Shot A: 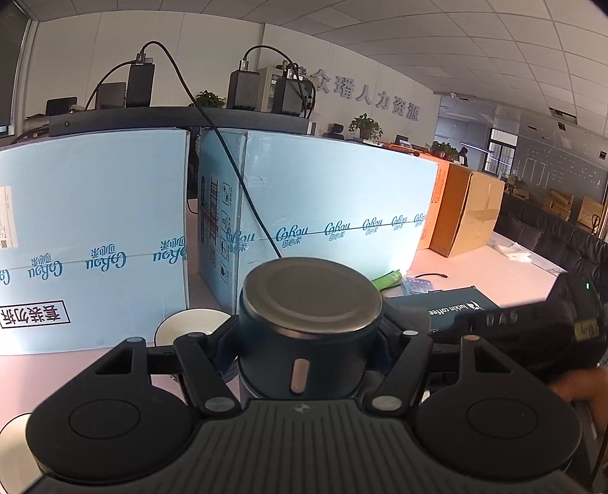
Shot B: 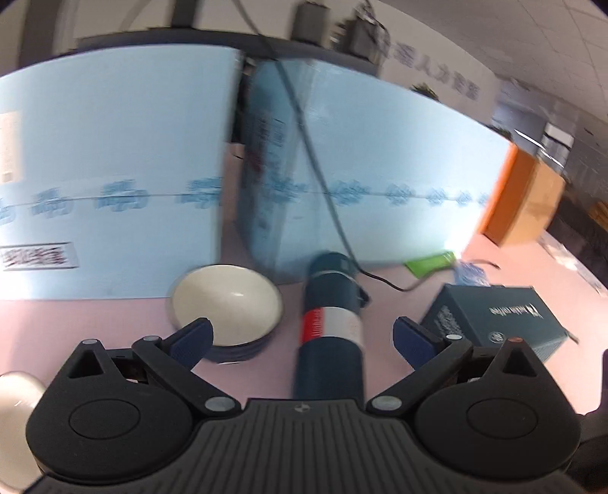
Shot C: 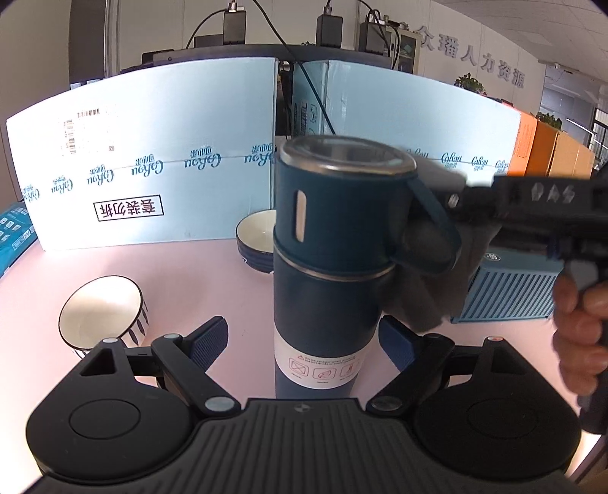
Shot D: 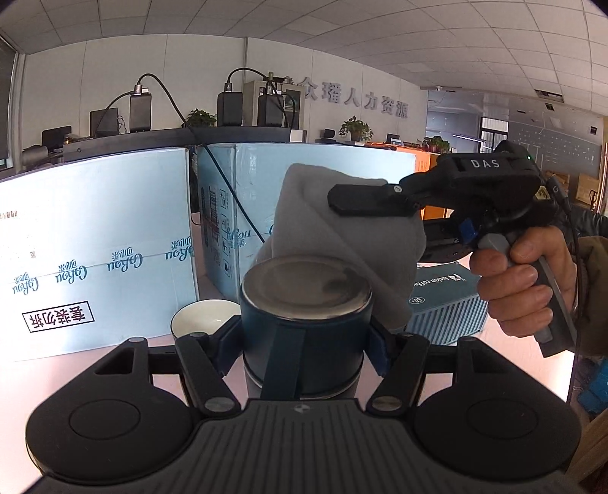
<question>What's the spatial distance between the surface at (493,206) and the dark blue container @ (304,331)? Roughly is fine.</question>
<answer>approximately 15 centimeters</answer>
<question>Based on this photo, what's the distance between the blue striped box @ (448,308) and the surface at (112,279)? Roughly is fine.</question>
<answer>approximately 46 centimeters</answer>
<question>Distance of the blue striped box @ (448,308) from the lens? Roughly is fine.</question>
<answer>approximately 35 centimeters</answer>
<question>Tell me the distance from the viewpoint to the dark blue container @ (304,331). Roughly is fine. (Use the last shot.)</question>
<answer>approximately 10 centimeters</answer>
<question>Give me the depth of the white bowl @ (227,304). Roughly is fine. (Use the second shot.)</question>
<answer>approximately 30 centimeters</answer>
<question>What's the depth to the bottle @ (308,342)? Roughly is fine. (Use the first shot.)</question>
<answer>approximately 9 centimeters</answer>
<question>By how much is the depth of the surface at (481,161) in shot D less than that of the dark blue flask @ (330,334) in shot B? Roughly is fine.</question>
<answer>11 centimeters</answer>
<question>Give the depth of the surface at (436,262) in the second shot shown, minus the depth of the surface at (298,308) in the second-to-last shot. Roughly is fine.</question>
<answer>35 centimeters</answer>
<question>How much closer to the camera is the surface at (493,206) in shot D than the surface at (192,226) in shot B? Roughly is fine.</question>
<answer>11 centimeters</answer>
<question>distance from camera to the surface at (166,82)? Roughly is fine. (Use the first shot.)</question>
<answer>approximately 283 centimeters</answer>
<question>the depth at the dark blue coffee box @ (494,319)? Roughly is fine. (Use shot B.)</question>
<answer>approximately 25 centimeters</answer>
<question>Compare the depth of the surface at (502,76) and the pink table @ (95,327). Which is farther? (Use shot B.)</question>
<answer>the surface at (502,76)</answer>
